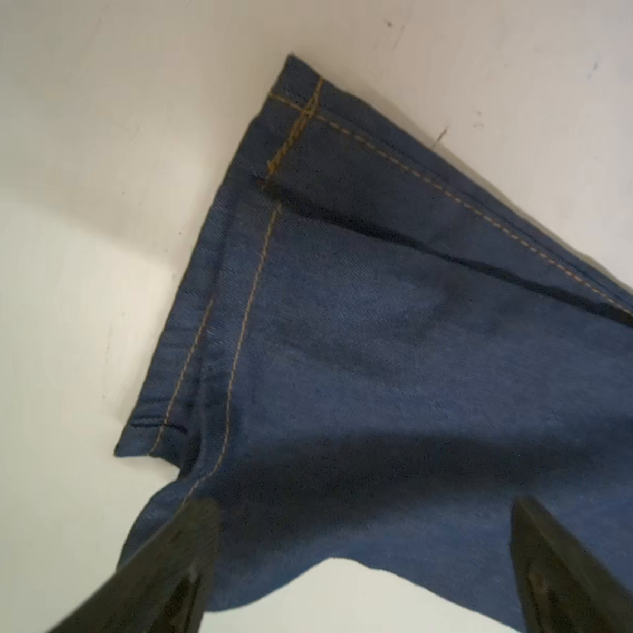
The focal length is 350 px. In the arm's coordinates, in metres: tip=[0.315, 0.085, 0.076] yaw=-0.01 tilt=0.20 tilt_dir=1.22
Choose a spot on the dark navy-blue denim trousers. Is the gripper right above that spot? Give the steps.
Dark navy-blue denim trousers: pixel (403, 367)
Spot straight below the gripper: (351, 400)
Gap right in the image ≈ 0.022 m
Gap up in the image ≈ 0.014 m
Image right, in the arm's axes = (cos(yaw), sin(yaw)) = (cos(-0.01), sin(-0.01)) = (1.000, -0.010)
Image up, in the arm's axes = (-sin(yaw), cos(yaw)) = (0.010, 1.000)
Move = gap right * image right + gap up * image up = 0.022 * (1.000, -0.010) + 0.014 * (0.010, 1.000) = (0.022, 0.014) m
Goal = tip + move = (0.315, 0.085) + (0.022, 0.014) = (0.337, 0.099) m
Distance to move = sqrt(0.022^2 + 0.014^2) = 0.026 m
Lined up (within 0.02 m)? 0.026 >= 0.02, so no
